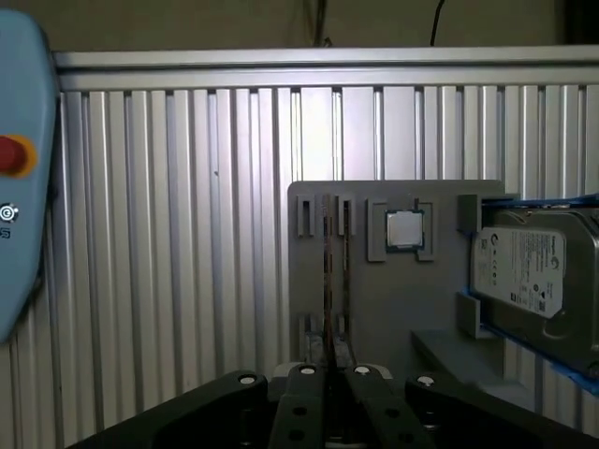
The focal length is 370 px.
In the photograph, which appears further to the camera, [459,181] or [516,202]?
[459,181]

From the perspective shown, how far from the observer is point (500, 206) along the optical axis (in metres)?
0.299

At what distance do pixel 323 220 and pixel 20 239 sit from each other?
0.868 ft

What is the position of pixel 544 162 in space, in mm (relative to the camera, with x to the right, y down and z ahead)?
(236, -65, 354)

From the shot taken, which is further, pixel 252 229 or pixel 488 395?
pixel 252 229

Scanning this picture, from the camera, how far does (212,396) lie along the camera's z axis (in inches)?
3.71

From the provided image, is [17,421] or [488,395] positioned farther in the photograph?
[17,421]

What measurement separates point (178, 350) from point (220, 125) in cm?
21.8

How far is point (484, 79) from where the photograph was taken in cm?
34.8

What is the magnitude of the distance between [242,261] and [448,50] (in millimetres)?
277

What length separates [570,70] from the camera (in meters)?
0.351

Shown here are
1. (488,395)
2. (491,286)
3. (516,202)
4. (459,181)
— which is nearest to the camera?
(488,395)

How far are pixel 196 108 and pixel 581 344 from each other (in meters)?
0.344

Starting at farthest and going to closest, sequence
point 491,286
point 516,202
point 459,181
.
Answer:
1. point 459,181
2. point 491,286
3. point 516,202

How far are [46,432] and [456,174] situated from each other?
0.468 meters

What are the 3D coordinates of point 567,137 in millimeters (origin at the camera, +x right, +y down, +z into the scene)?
(259, -88, 354)

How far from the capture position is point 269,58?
0.341m

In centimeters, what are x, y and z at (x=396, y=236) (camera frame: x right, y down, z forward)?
(8.7, 0.7, 33.4)

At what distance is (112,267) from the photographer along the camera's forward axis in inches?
13.80

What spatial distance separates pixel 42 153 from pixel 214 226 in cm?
15.8

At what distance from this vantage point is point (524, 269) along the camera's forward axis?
0.266 meters

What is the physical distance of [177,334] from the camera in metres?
0.353

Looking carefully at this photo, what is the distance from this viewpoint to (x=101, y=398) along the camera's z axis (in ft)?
1.168
